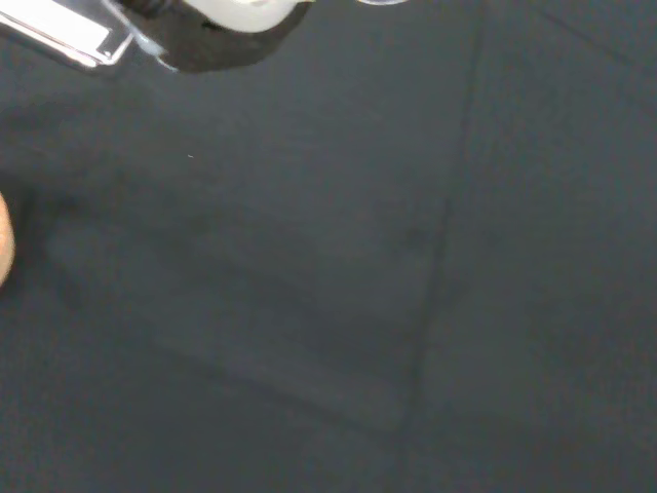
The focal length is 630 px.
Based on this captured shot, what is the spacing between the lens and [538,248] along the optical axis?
18.15 inches

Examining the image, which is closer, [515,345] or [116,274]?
[116,274]

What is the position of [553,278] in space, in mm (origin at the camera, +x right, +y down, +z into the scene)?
(160, 23, 455)

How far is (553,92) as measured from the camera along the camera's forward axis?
53.3cm

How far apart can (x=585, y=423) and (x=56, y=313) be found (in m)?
0.332

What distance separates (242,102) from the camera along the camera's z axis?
41.4cm

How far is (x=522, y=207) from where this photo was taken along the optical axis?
1.542ft

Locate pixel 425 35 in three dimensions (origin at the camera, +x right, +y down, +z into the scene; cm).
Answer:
(7.5, -16.9, 50.2)

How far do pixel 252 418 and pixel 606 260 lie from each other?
30.1cm

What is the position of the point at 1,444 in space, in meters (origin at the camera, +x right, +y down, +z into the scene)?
(-0.153, 0.091, 0.293)

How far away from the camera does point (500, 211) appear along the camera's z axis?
461mm

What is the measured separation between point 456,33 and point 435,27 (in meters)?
0.019

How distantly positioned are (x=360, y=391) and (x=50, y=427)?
16.4 centimetres

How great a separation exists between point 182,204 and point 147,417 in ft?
0.402

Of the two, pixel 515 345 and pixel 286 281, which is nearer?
pixel 286 281

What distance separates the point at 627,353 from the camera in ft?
1.485

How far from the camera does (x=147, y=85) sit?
39.2 centimetres

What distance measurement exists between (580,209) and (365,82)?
0.637 ft

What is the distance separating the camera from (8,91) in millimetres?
358

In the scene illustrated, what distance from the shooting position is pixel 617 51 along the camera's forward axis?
0.589 m

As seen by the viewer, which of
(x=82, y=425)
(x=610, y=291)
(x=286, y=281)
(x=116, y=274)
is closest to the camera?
(x=82, y=425)

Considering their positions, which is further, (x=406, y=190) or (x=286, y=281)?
(x=406, y=190)

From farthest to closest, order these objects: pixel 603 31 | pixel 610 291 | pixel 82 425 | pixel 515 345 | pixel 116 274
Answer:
pixel 603 31
pixel 610 291
pixel 515 345
pixel 116 274
pixel 82 425
